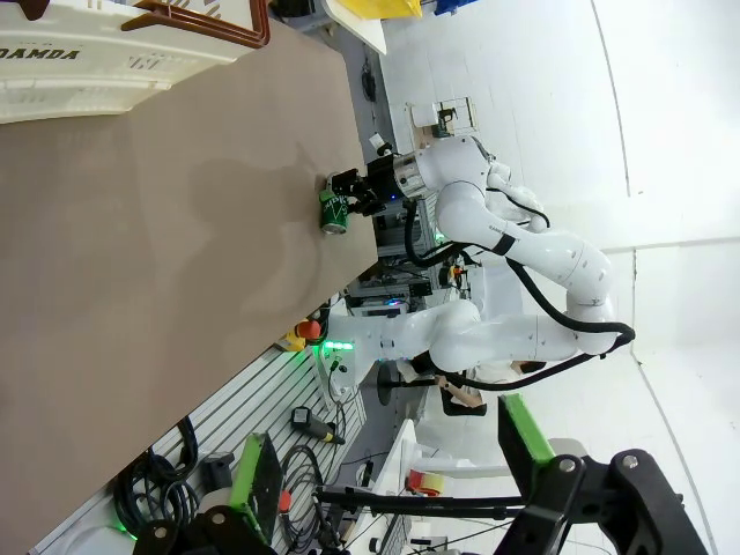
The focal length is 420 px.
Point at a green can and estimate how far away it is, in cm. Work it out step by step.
Location: (332, 202)
Endpoints: (333, 192), (333, 234)
Span in pixels = 234 - 192 = 42 px
Physical span ≈ 8.5 cm
Distance from the camera = focal length · physical span / span in pixels = 420 · 8.5 / 42 = 85.0 cm
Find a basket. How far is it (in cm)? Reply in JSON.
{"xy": [90, 58], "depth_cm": 21.3}
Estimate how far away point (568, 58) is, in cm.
343.6
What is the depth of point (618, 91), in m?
3.38
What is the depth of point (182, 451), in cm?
60.3
